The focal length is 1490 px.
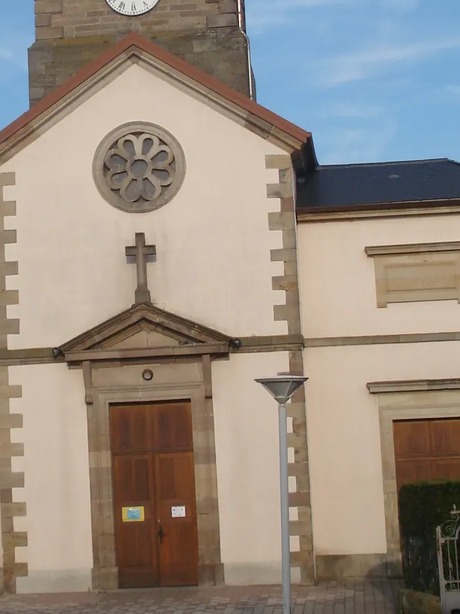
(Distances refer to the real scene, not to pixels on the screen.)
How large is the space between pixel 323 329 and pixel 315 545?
3.76 metres

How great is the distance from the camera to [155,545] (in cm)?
2567

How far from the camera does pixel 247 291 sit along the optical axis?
2592cm

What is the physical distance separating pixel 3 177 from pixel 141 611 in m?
8.17

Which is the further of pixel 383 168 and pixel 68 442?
pixel 383 168

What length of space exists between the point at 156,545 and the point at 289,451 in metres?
2.78

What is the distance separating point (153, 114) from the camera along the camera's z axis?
26.4m

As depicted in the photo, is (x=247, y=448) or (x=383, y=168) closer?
(x=247, y=448)

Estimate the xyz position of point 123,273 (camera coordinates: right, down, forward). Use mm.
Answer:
(-1870, -589, 26032)

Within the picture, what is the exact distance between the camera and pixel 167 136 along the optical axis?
2632cm

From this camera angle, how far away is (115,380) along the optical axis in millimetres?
25781

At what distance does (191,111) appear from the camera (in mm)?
26349

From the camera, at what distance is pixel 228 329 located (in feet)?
84.9

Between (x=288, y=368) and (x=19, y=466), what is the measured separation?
493 centimetres

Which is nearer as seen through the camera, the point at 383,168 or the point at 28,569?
the point at 28,569

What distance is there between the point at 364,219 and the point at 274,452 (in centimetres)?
466

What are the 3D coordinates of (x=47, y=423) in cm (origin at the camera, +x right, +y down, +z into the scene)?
(-315, 200, 2587)

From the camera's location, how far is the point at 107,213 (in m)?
26.2

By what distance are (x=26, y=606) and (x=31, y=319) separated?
4.93m

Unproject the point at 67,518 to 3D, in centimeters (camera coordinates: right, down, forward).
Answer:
(-279, 359, 2572)

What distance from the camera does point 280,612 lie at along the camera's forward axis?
74.8 feet
